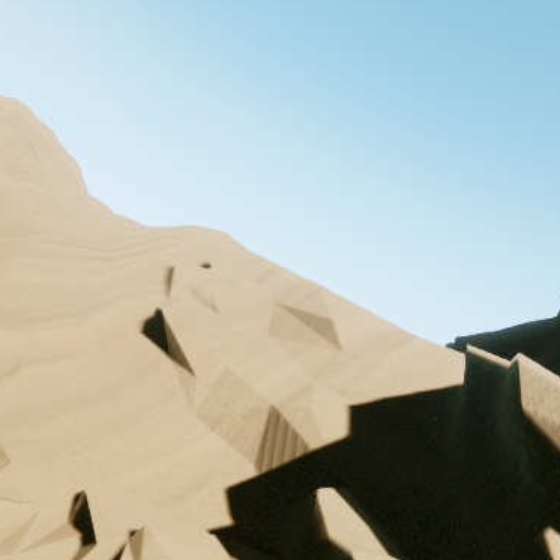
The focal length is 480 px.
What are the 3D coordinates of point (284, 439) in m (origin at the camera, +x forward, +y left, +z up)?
(3.32, -0.03, -1.15)

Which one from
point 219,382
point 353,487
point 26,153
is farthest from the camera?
point 26,153

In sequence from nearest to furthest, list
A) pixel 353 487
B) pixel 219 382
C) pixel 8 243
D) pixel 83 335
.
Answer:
1. pixel 353 487
2. pixel 219 382
3. pixel 83 335
4. pixel 8 243

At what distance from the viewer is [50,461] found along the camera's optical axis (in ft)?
11.4

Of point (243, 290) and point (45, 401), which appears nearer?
point (45, 401)

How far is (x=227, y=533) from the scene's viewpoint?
2975mm

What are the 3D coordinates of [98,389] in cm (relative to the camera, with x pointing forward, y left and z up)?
(441, 175, -107)

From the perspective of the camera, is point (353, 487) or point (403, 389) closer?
point (353, 487)

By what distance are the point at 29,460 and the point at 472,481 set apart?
3148 millimetres

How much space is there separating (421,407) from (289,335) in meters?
1.68

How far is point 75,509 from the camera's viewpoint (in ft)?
9.91

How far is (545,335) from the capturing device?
18623 mm

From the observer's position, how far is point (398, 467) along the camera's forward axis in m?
2.75

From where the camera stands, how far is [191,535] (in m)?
2.61

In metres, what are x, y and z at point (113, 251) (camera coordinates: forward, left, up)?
(8.27, 2.91, 0.46)

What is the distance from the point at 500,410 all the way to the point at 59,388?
3.82 m

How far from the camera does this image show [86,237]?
8655 millimetres

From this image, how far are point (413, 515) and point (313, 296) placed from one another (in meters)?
2.74

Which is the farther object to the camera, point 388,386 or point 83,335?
point 83,335

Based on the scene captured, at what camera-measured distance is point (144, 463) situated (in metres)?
3.55

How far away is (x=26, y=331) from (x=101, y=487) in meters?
2.70

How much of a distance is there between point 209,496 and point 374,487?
1.24 metres

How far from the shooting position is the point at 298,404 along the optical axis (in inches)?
136
